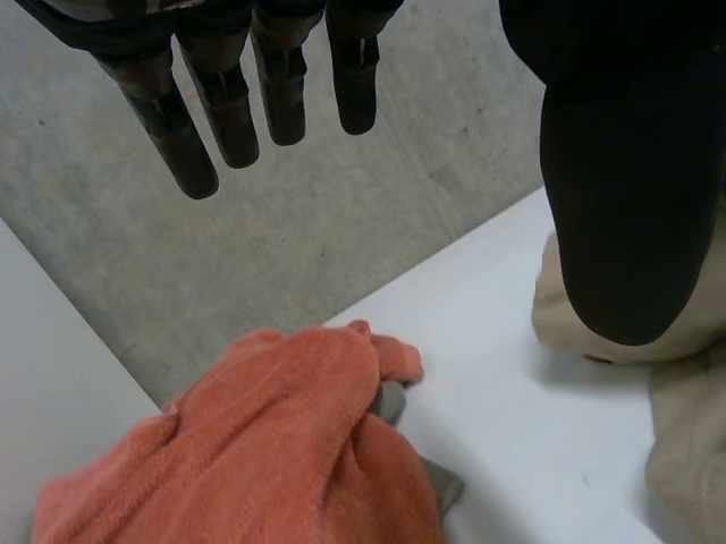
the spot at column 472, row 433 range from camera ... 33.2 centimeters
the spot at column 437, row 346 range from camera ... 47.2 centimeters
the spot at column 550, row 385 range from camera ... 33.3 centimeters
